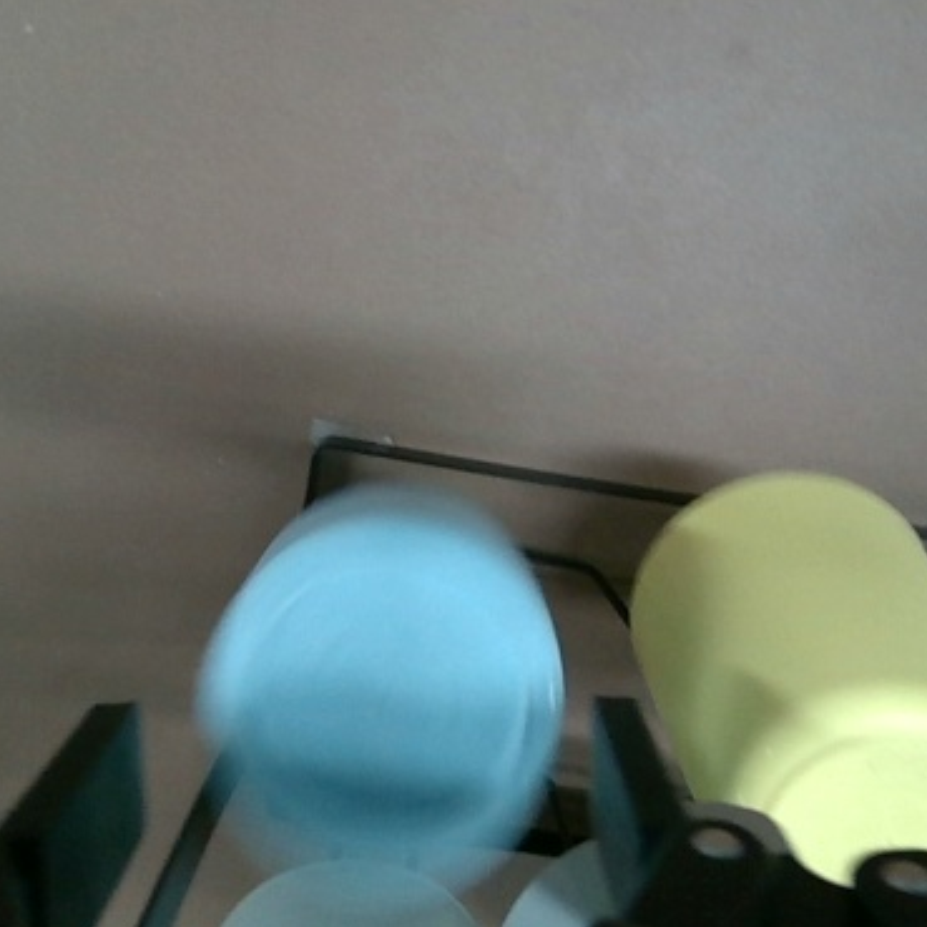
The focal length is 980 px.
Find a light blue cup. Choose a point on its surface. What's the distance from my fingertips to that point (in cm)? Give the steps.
Where the fingertips would meet: pixel (368, 735), depth ≈ 16.4 cm
Light blue cup: pixel (380, 682), depth ≈ 18.9 cm
Forward = object depth − fingertip depth = 18.9 − 16.4 = 2.5 cm
Right of the fingertips ≈ 0.1 cm
Down from the fingertips ≈ -0.1 cm
Total distance = √(forward² + right² + down²) = √(2.5² + 0.1² + (-0.1)²) = 2.5 cm
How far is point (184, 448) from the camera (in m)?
0.328
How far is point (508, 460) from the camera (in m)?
0.327
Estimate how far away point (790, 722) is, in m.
0.182
